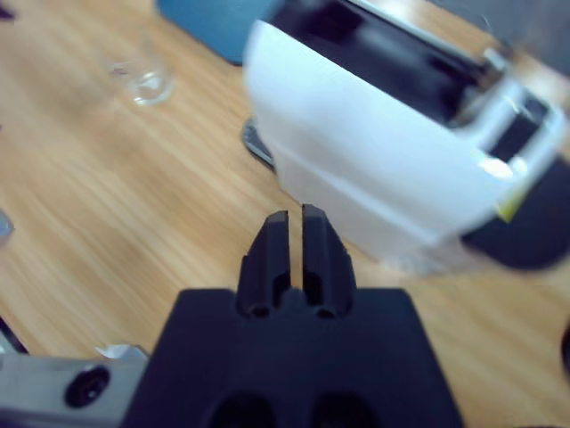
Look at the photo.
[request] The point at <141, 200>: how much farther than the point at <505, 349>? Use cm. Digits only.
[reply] 6.9
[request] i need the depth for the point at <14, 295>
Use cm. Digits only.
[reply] 35.7
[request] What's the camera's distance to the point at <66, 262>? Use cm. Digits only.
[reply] 36.4
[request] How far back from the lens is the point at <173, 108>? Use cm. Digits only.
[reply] 41.3
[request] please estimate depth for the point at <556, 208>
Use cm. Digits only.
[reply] 18.1
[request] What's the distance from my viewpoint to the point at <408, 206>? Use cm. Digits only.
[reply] 18.9
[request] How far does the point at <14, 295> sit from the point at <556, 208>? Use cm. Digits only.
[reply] 61.0
